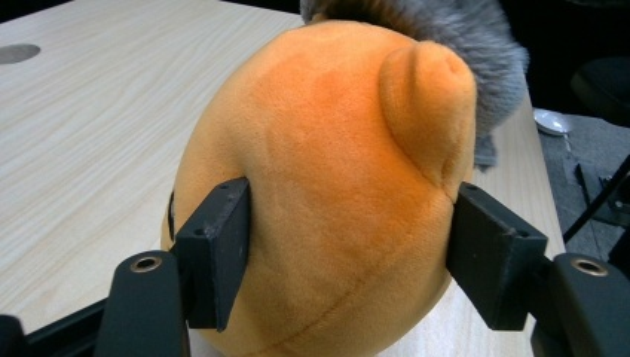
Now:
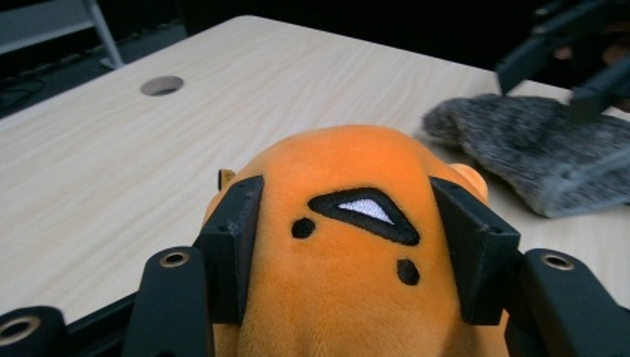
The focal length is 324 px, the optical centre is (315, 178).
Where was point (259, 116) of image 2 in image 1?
[128, 78]
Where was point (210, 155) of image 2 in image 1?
[65, 117]
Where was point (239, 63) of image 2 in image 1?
[113, 30]
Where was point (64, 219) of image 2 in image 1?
out of view
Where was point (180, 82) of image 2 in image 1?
[36, 50]
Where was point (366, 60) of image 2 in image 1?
[252, 23]
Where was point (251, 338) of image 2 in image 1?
moved
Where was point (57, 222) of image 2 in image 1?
out of view
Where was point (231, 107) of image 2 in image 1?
[96, 71]
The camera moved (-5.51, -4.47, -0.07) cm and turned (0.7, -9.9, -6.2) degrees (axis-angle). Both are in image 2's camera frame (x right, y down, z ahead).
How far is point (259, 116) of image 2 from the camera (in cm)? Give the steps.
Same point in image 1: (128, 78)
Lens distortion: small
Without the rotation = (128, 78) rotated by (-0.7, 9.9, 6.2) degrees = (207, 74)
Disparity in x = 207 - 259 = -52 px
Pixels from centre = 207 - 315 = -108 px
Depth = (focal length * move right - pixels from centre * move ahead) / disparity = (324 * (-5.51) - (-108) * (-0.07)) / (-52) = (-1785.24 - 7.56) / (-52) = -1792.8 / (-52) = 34.5 cm
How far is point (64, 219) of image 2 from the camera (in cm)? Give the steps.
Same point in image 1: out of view, so can't triangulate
Depth by eye ≈ 24.4 cm
